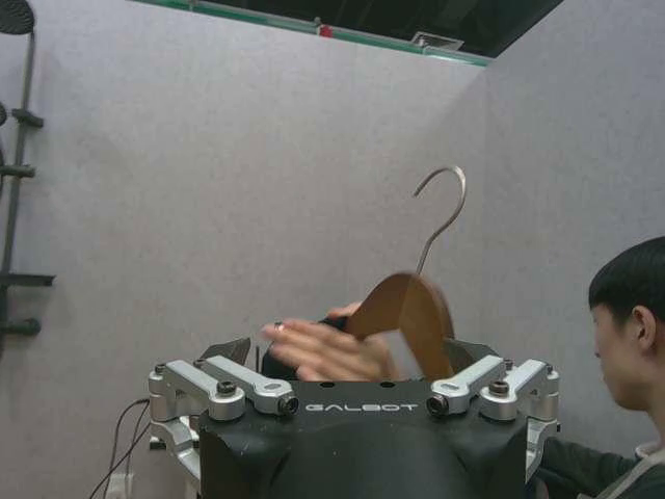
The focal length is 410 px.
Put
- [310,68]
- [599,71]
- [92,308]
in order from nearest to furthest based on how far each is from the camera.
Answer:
[599,71] → [92,308] → [310,68]

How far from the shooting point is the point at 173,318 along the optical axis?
149.1cm

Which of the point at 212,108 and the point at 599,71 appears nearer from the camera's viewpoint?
the point at 599,71

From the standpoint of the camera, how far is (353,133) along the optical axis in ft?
5.565

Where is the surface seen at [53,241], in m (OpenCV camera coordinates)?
(-0.965, -0.037, 1.419)

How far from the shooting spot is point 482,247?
1.791 meters

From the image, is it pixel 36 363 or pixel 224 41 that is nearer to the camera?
pixel 36 363

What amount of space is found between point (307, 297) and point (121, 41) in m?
1.196

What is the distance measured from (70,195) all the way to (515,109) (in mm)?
1728

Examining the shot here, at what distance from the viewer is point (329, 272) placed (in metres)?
1.635

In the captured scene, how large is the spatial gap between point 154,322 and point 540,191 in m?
1.485

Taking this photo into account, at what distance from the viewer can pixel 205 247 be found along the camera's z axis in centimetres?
153.4

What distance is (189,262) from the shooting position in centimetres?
151.8

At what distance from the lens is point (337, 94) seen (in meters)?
1.691

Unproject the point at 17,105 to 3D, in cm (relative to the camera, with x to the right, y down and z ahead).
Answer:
(-109.5, -51.7, 142.1)

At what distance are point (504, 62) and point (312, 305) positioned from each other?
4.232 ft

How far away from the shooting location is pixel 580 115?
1321 millimetres

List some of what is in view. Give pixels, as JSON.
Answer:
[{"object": "metal hook", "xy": [463, 189]}, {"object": "wooden hanger", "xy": [408, 317]}]
